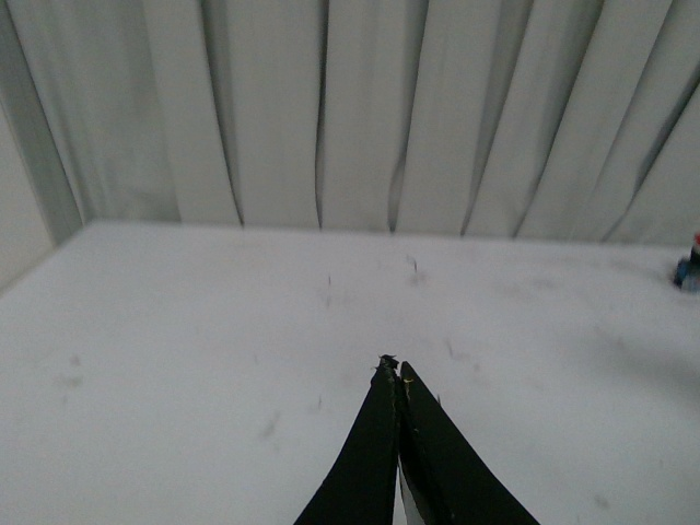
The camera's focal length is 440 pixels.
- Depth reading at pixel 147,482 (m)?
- 0.337 meters
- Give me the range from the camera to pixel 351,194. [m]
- 0.650 meters
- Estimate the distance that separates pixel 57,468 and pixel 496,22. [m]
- 0.619 meters
